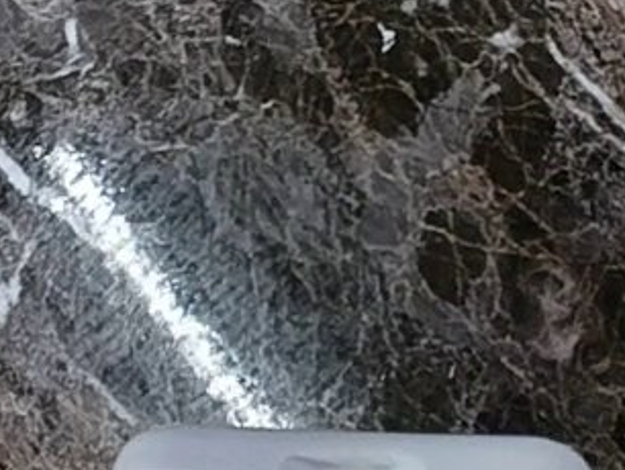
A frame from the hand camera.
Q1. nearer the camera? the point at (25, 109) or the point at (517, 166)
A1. point at (517, 166)

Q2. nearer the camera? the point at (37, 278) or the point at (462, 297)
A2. point at (462, 297)

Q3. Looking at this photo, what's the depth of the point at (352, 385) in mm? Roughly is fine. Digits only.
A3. 153

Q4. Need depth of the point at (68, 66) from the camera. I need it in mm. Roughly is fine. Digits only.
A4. 168

